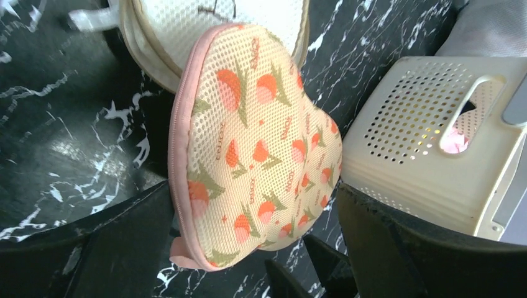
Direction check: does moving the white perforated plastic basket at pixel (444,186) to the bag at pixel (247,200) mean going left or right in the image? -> left
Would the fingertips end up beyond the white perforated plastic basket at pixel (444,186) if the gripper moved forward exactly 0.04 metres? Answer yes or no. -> No
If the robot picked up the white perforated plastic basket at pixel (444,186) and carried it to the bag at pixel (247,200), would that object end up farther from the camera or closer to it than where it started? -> closer
